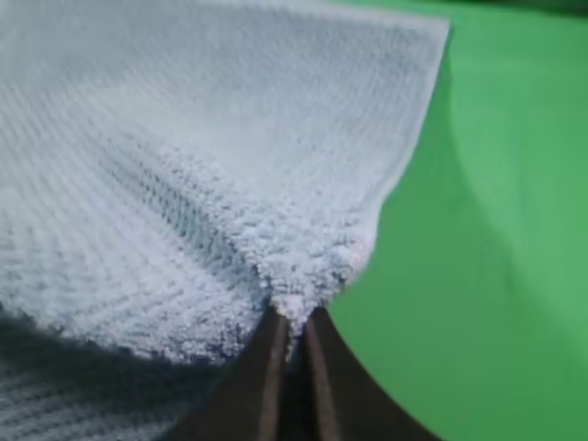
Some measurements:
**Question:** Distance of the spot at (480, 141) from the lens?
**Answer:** 323 mm

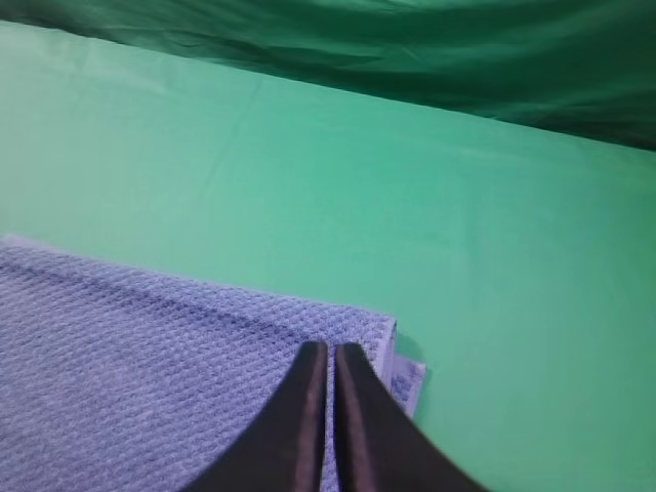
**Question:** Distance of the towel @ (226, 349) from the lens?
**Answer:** 394 mm

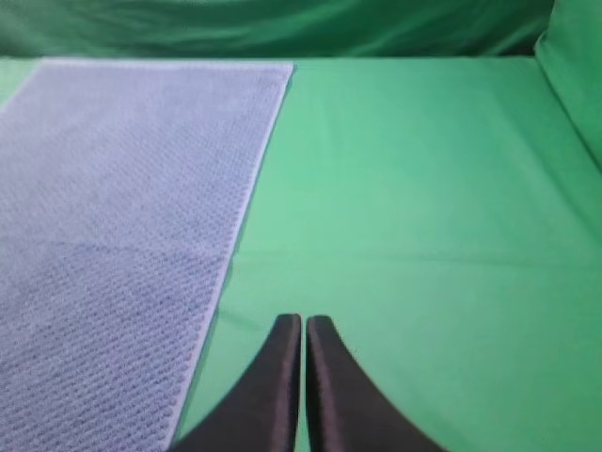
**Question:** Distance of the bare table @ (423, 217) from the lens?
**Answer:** 472 mm

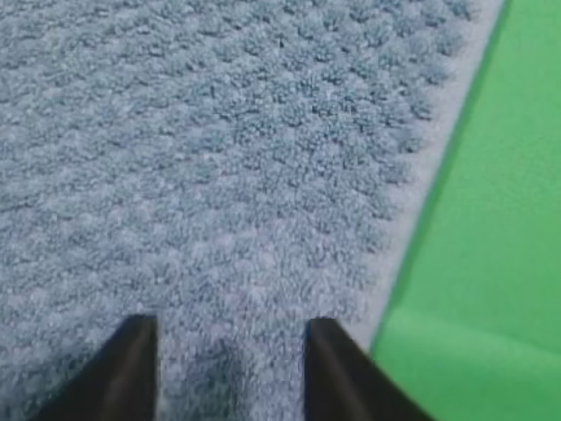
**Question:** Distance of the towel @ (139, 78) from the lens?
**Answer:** 168 mm

